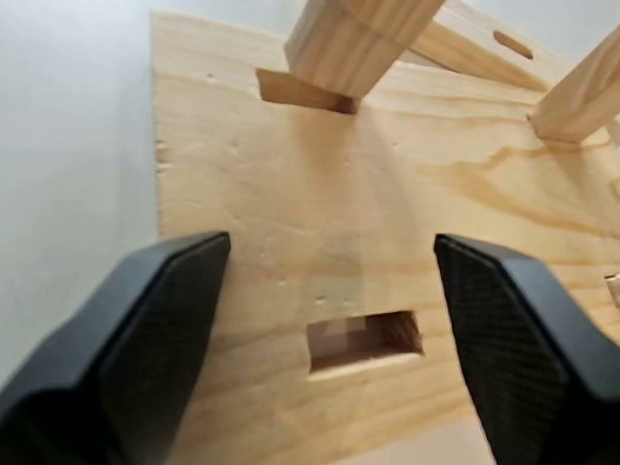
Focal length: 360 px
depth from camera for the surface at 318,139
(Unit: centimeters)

12 cm

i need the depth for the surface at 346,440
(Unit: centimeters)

10 cm

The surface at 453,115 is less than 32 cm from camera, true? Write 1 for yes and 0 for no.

1

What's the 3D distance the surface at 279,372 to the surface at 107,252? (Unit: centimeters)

6 cm

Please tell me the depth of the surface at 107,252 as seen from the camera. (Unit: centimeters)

11 cm

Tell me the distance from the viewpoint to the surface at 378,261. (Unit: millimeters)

113 mm

